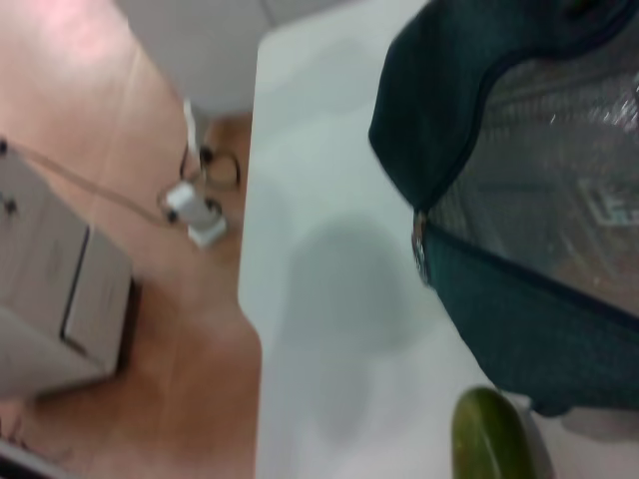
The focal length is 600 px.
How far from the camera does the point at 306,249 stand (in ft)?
1.64

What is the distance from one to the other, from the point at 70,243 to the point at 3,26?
247.4 centimetres

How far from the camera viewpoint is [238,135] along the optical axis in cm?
210.6

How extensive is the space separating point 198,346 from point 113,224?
689 mm

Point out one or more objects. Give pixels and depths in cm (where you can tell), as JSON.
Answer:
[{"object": "grey box", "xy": [60, 289], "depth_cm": 145.3}, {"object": "bag", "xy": [519, 330]}]

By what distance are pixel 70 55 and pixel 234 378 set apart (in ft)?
6.96

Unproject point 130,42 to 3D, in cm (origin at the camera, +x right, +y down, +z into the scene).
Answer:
(-90.4, -92.0, 281.4)

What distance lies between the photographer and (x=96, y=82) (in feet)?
8.80

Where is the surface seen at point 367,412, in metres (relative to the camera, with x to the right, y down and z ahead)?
(0.027, 0.112, 0.395)

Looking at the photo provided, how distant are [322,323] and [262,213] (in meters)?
0.14

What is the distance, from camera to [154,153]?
2.24 metres

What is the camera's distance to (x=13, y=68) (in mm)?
3039

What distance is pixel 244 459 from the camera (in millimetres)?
1378

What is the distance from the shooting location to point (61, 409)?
1666 mm

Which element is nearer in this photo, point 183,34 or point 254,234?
point 254,234

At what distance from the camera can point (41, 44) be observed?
3.10 m

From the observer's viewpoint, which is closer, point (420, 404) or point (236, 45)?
point (420, 404)

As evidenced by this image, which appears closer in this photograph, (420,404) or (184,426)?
(420,404)
